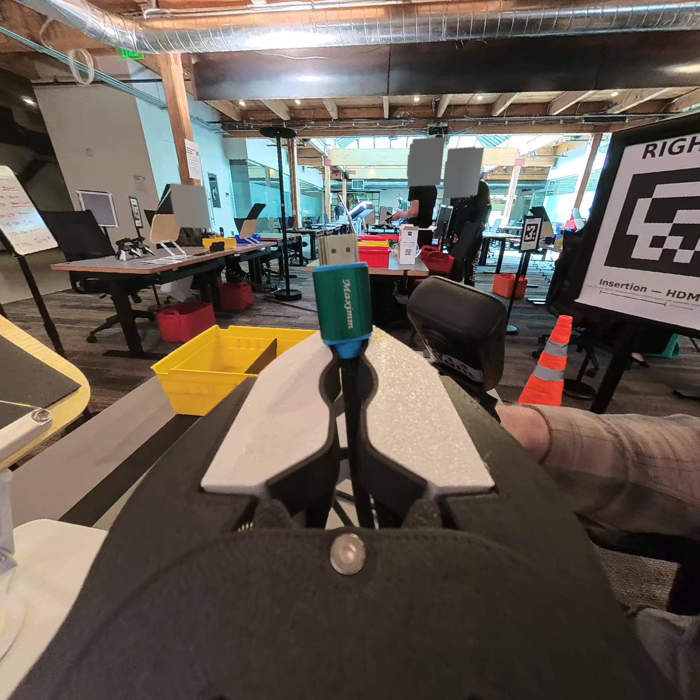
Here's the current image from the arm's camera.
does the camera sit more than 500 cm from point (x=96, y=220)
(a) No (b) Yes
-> (a) No
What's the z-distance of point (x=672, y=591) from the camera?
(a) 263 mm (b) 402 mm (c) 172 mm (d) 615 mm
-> (b) 402 mm
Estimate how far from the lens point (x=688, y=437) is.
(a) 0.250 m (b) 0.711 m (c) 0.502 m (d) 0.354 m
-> (a) 0.250 m
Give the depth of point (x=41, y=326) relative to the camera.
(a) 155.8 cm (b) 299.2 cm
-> (b) 299.2 cm
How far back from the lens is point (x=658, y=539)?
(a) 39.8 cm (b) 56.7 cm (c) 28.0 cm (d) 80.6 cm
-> (c) 28.0 cm
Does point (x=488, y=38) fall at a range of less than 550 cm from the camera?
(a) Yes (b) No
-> (a) Yes
